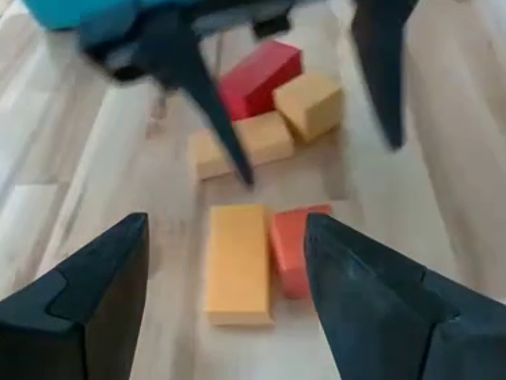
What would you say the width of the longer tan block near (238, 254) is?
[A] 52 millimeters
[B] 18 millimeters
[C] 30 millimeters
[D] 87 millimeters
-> C
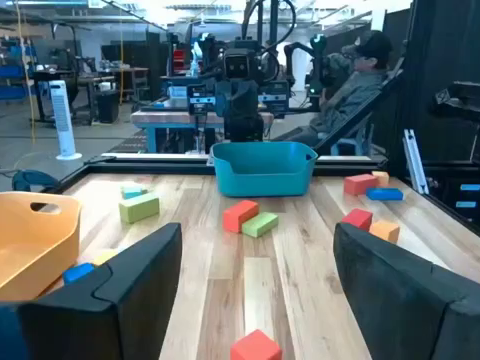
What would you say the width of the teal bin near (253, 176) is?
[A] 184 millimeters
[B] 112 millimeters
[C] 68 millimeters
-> A
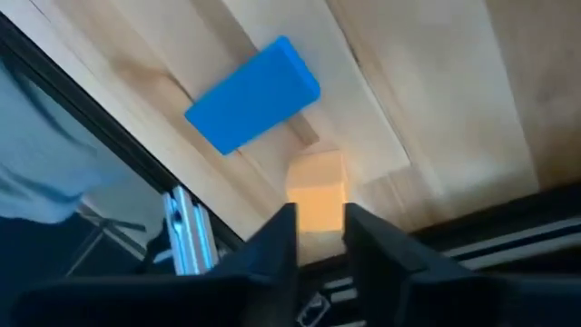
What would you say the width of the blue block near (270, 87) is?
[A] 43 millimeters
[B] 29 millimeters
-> B
